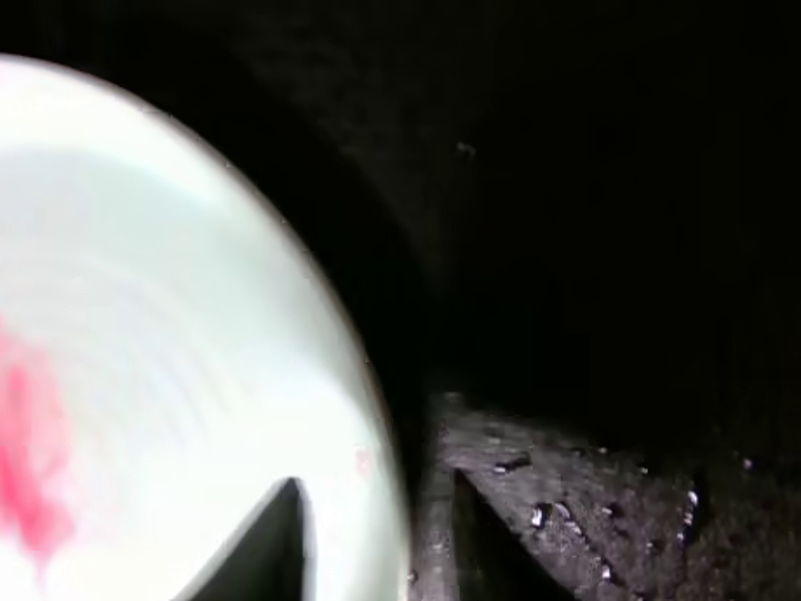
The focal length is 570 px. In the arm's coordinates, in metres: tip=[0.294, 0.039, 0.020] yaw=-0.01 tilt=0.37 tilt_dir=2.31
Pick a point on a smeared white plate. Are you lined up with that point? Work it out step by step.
Smeared white plate: at (77, 307)
Going straight down, the gripper lands at: (389, 461)
Offset right in the image ≈ -0.075 m
Offset up in the image ≈ 0.029 m
Image right, in the arm's axes = (cos(yaw), sin(yaw)) = (cos(-0.01), sin(-0.01)) = (1.000, -0.010)
Image up, in the arm's axes = (-sin(yaw), cos(yaw)) = (0.010, 1.000)
Move = offset right * image right + offset up * image up = -0.075 * (1.000, -0.010) + 0.029 * (0.010, 1.000) = (-0.075, 0.030) m
Target = tip + move = (0.294, 0.039) + (-0.075, 0.030) = (0.219, 0.069) m
Distance to move = sqrt((-0.075)^2 + 0.030^2) = 0.081 m
Lined up (within 0.02 m)? 0.081 >= 0.02, so no
